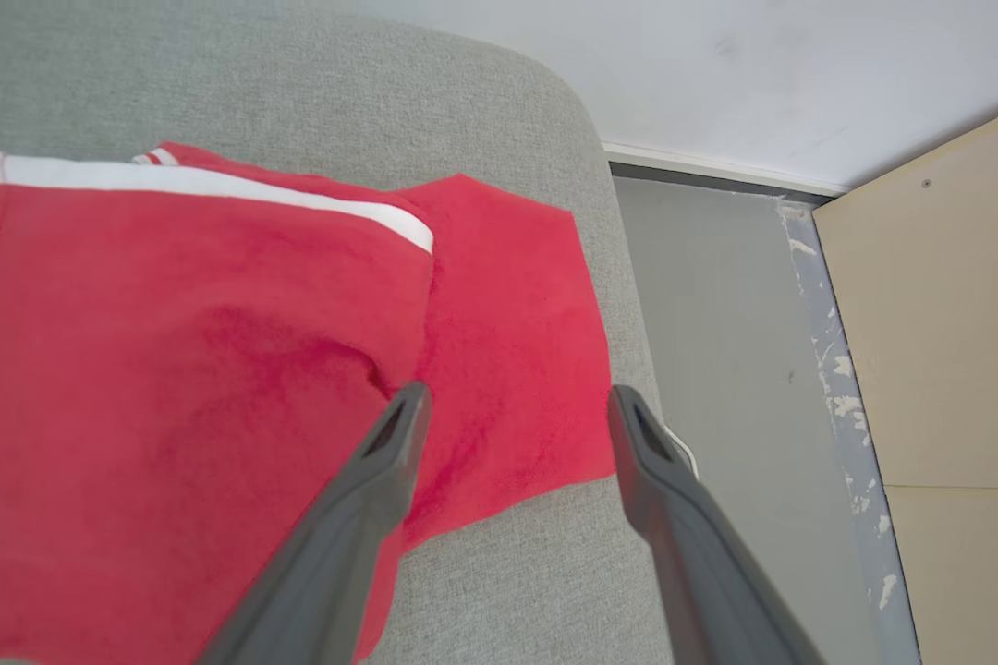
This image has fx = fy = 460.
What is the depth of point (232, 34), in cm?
24.4
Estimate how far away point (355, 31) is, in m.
0.278
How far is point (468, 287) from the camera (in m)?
0.222
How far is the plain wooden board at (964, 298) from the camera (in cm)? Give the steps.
Actual span: about 58.6 cm
Endpoints: (964, 136), (964, 486)
Span in the image = 486 - 136 = 350 px
Depth = focal length * actual span / span in the image = 460 * 58.6 / 350 = 77.0 cm
